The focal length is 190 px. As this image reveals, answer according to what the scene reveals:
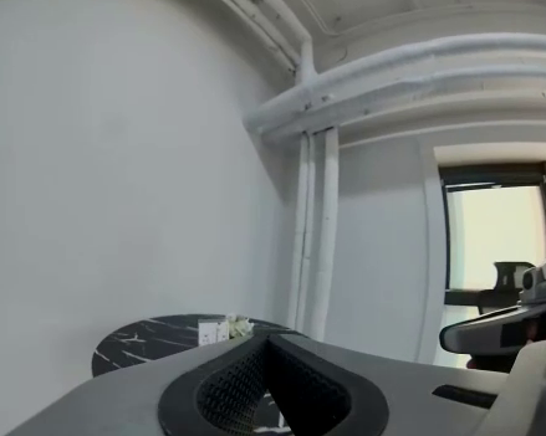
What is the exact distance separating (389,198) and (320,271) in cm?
63.1

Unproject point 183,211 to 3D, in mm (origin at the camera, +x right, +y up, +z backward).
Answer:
(-460, 40, -910)

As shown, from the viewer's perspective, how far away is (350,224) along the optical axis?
1190mm

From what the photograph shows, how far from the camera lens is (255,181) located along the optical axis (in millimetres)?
1363

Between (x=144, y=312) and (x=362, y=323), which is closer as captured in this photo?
(x=144, y=312)

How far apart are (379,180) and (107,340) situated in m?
1.574

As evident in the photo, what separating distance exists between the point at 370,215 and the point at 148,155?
50.41 inches

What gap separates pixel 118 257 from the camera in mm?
637

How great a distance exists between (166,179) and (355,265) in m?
1.172

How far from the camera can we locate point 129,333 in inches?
19.31

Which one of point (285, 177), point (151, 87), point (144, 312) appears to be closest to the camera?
point (144, 312)

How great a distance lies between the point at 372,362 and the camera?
6.3 cm

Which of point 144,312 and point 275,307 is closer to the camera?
point 144,312

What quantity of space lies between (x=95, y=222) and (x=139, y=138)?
445 millimetres

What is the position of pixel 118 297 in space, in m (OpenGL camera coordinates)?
(-0.655, -0.323, -0.604)

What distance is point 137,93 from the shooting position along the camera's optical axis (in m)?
0.742

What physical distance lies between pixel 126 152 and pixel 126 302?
2.224 feet

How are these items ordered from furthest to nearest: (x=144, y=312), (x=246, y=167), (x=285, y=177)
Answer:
(x=285, y=177) → (x=246, y=167) → (x=144, y=312)

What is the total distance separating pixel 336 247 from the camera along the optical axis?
1.197 metres

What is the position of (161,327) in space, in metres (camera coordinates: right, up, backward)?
(-0.458, -0.441, -0.611)

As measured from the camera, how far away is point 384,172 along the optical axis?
3.741 ft

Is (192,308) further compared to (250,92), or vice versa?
(250,92)

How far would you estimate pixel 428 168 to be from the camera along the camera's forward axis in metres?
0.964
